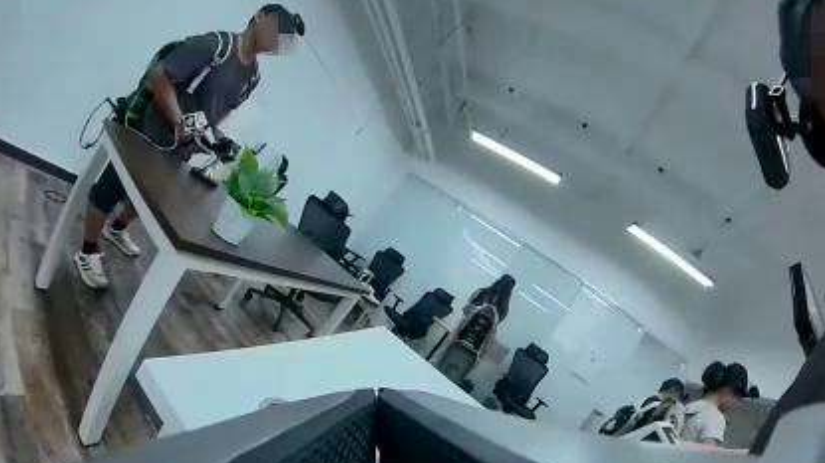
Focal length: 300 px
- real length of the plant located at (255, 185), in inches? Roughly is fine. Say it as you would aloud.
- seven inches
